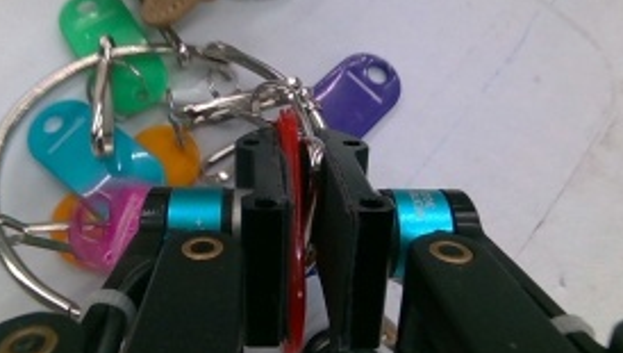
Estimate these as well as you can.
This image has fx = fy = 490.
Along the camera's optical axis, how much farther is the spot at pixel (82,208) than the spot at pixel (144,240)?
1. 2.4 cm
2. 4.6 cm
3. 0.7 cm
4. 1.3 cm
=> 2
What distance is the spot at pixel (87,292) from the camera at?
1. 23.0 cm
2. 6.8 cm
3. 12.5 cm
=> 3
Tell me how far into the scene the spot at pixel (98,80) sits, measured from the camera.
1. 20.2 cm
2. 30.5 cm
3. 46.0 cm
4. 13.4 cm
=> 4
Between the spot at pixel (126,297) and the spot at pixel (551,137), which is further from where the shot was taken?
1. the spot at pixel (551,137)
2. the spot at pixel (126,297)
=> 1
